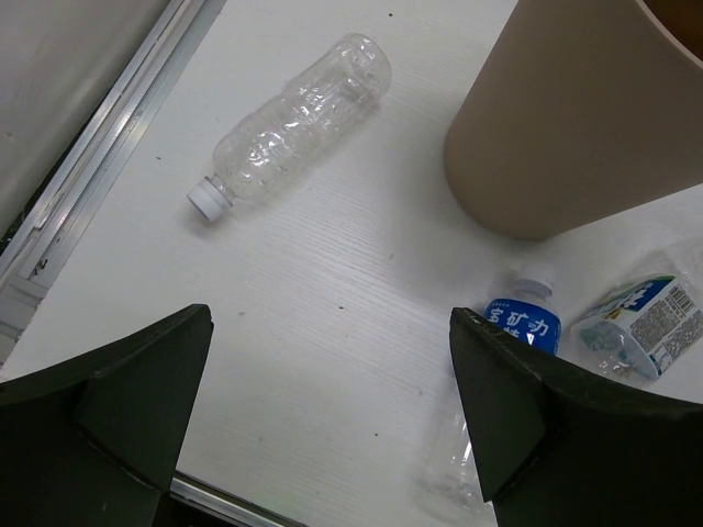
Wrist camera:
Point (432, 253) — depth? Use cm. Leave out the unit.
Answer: 40.4
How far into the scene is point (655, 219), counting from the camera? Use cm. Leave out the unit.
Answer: 43.7
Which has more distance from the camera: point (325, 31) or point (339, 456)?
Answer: point (325, 31)
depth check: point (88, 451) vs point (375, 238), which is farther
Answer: point (375, 238)
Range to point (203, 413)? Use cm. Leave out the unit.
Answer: 35.5
